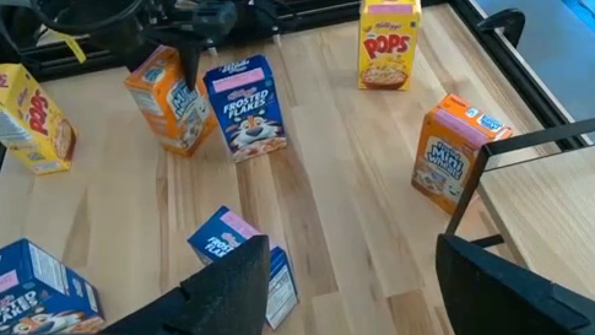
- Euclidean distance the yellow cereal box at pixel (390, 14) to the blue box at pixel (241, 82) (inches): 8.2
- the blue box at pixel (241, 82) grip opening (inches): 2.8
- viewer distance to the blue box at pixel (241, 82) (inches): 16.9
- sensor-to-orange box at pixel (458, 128) distance (inches): 14.6
